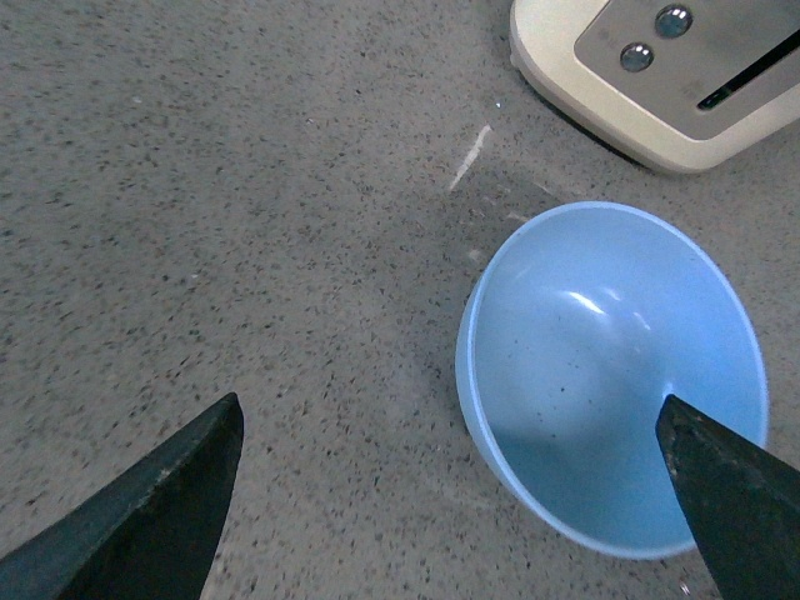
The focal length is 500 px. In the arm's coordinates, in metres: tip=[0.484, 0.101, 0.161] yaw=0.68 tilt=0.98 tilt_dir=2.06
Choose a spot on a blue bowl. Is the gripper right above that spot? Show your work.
Blue bowl: pixel (598, 315)
Where the gripper would land: (337, 471)
Offset right in the image: about 0.118 m
Offset up in the image: about 0.077 m
Image right, in the arm's axes = (cos(yaw), sin(yaw)) = (cos(0.68), sin(0.68)) = (0.778, 0.629)
Image up, in the arm's axes = (-sin(yaw), cos(yaw)) = (-0.629, 0.778)
Move = offset right * image right + offset up * image up = 0.118 * (0.778, 0.629) + 0.077 * (-0.629, 0.778) = (0.043, 0.134) m
Goal = tip + move = (0.484, 0.101) + (0.043, 0.134) = (0.527, 0.235) m
Length of the move = sqrt(0.043^2 + 0.134^2) = 0.141 m
Lined up (within 0.02 m)? 0.141 >= 0.02, so no
